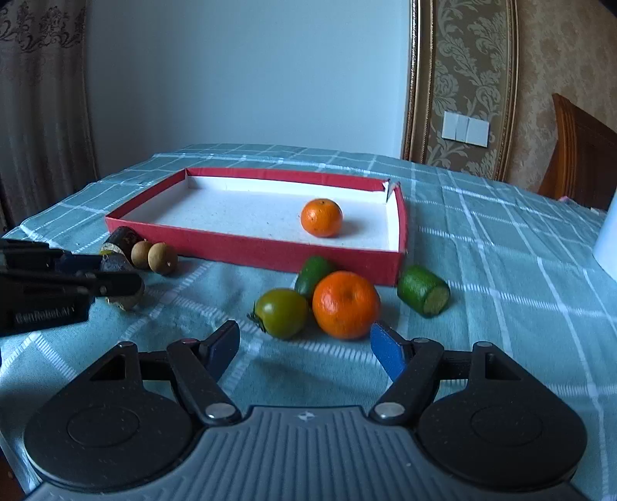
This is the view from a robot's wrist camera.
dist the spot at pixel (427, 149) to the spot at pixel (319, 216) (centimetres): 69.5
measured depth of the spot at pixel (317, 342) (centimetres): 18.0
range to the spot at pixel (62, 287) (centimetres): 10.9
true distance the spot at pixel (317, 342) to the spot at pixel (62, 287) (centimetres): 15.6
